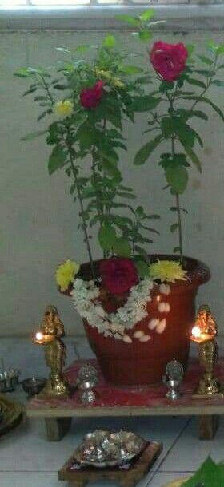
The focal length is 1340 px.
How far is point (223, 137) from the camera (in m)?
2.795
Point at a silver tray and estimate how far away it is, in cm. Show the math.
Position in the image: (108, 449)
Endpoints: (74, 454), (145, 442)
Size in the image = √((145 - 74)² + (454 - 442)²) = 72 px
Physical size ≈ 12.5 cm
Depth = focal length × physical size / size in the image = 1340 × 12.5 / 72 = 232.6 cm
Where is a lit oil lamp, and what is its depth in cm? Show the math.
Position in the image: (206, 352)
Endpoints: (204, 305), (208, 396)
Size in the image = √((208 - 204)² + (396 - 305)²) = 91 px
Physical size ≈ 16.9 cm
Depth = focal length × physical size / size in the image = 1340 × 16.9 / 91 = 248.9 cm
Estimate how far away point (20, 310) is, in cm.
291.2
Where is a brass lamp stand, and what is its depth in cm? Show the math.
Position in the image: (53, 353)
Endpoints: (49, 306), (57, 397)
Size in the image = √((57 - 49)² + (397 - 306)²) = 91 px
Physical size ≈ 17.4 cm
Depth = focal length × physical size / size in the image = 1340 × 17.4 / 91 = 256.2 cm
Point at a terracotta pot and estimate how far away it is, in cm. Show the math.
Position in the image: (159, 344)
Endpoints: (110, 381), (207, 267)
Size in the image = √((207 - 110)² + (381 - 267)²) = 150 px
Physical size ≈ 28.5 cm
Depth = focal length × physical size / size in the image = 1340 × 28.5 / 150 = 254.6 cm
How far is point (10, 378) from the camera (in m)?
2.819
